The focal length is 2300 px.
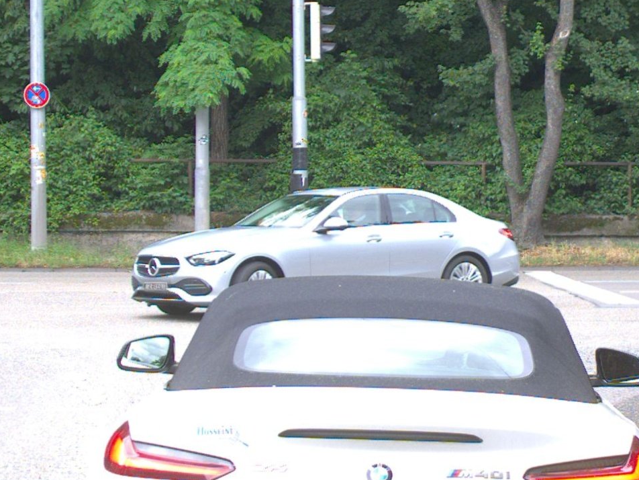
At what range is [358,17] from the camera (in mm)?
42670

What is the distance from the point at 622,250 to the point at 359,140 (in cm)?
491

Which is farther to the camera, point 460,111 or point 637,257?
point 460,111

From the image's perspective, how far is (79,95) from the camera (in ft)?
134

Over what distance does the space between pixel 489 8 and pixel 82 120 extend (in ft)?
24.0

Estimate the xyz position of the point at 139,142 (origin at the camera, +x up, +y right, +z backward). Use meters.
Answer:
(1.67, -3.09, -39.69)

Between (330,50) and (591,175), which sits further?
(330,50)

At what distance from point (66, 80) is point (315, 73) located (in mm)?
4091

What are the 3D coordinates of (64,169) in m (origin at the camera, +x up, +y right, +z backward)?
(1.15, -4.22, -38.24)

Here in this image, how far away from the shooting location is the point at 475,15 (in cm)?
3912

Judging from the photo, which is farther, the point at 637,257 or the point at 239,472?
the point at 637,257

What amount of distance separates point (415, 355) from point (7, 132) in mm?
33865

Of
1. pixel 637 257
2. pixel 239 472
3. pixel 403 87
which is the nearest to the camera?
pixel 239 472

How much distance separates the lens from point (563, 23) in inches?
1674

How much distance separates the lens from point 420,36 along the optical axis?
4236 cm

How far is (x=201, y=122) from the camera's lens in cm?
4190

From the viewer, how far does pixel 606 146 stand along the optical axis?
39613 mm

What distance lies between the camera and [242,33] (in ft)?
127

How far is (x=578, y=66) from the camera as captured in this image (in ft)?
124

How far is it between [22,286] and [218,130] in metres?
12.7

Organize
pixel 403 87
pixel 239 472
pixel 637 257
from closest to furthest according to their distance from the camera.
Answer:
pixel 239 472, pixel 637 257, pixel 403 87

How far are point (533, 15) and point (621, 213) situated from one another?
3702 mm

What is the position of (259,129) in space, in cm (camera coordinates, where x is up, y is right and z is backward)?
(195, -106, -4091)
